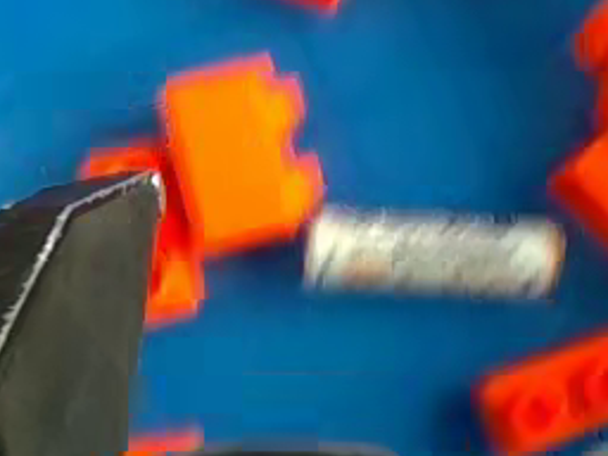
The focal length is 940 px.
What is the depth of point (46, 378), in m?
0.070
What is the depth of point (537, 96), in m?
0.177
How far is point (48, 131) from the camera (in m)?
0.165
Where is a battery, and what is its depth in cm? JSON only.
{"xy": [433, 255], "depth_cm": 16.1}
